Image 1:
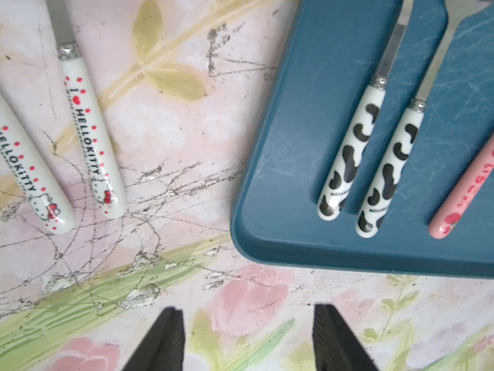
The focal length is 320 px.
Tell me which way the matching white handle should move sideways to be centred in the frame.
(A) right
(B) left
A
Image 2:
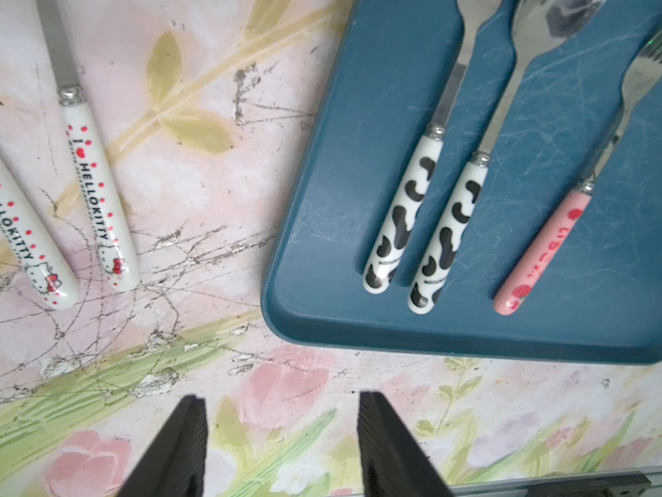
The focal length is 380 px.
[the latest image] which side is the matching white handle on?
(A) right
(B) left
B
